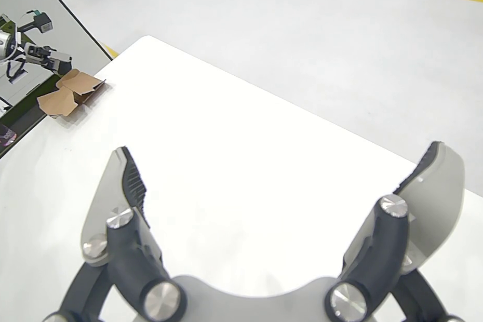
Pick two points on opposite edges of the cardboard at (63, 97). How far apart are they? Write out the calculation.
True span ≈ 13.7 cm
Edge pixels: (45, 113), (90, 75)
Apparent span = √((90 − 45)² + (113 − 75)²) = 59 px
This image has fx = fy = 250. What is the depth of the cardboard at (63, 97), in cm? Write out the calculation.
Distance = focal length × true span ÷ apparent span = 250 × 13.7 ÷ 59 = 58.1 cm
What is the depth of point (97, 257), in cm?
7.3
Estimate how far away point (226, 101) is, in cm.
47.2
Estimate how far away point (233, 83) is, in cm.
49.4
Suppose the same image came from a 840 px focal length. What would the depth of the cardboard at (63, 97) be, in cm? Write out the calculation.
Distance = focal length × true span ÷ apparent span = 840 × 13.7 ÷ 59 = 195.1 cm
